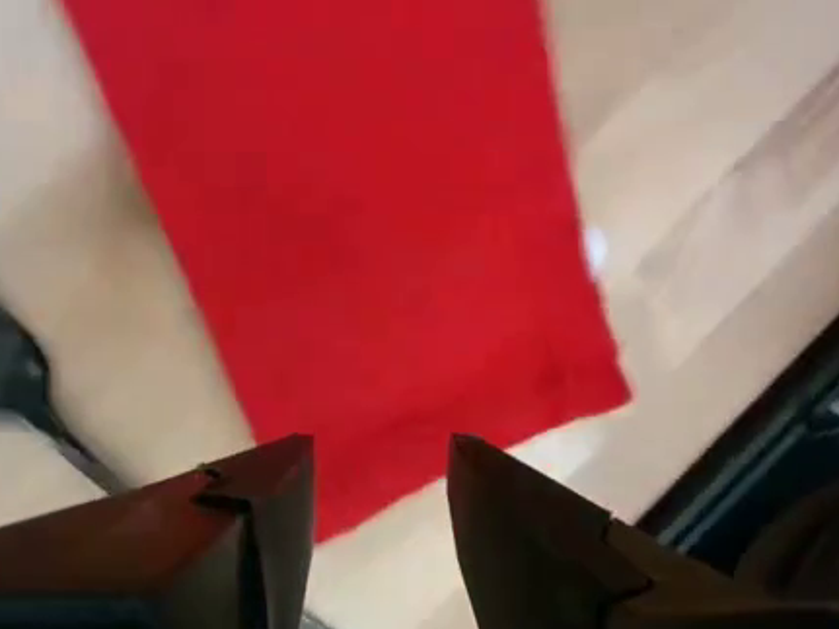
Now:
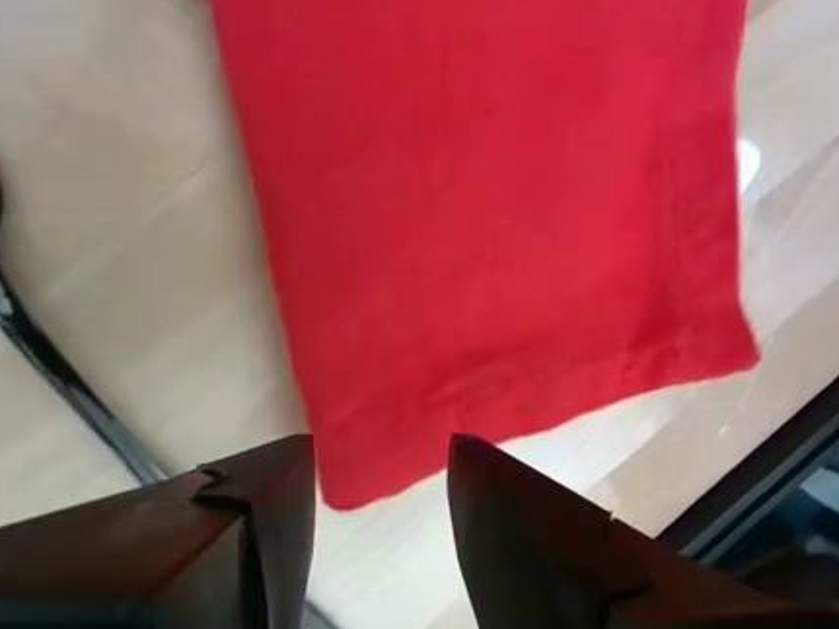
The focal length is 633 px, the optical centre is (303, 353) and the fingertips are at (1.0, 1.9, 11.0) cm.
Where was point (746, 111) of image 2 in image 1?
[598, 204]
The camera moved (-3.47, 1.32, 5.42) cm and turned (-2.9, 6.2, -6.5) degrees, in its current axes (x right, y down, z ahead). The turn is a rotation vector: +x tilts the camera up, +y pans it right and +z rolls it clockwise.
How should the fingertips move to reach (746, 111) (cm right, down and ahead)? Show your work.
Same point in image 1: (598, 204)
Lens distortion: small
With the camera's turn undone = (598, 204) rotated by (2.9, -6.2, 6.5) degrees = (537, 207)
Parallax in x = 537 - 746 = -209 px
Pixels from centre = 537 - 303 = 234 px
Depth = (focal length · move right - pixels from centre · move ahead) / parallax = (633 · (-3.47) - 234 · 5.42) / (-209) = (-2196.51 - 1268.28) / (-209) = -3464.79 / (-209) = 16.6 cm
Right of the camera ≈ 11.8 cm
Down from the camera ≈ -6.4 cm
Offset = (right, down, depth) - fingertips = (11.8, -6.4, 16.6) - (1.0, 1.9, 11.0) = (10.8, -8.3, 5.6) cm
Would the fingertips close on that exact spot? no
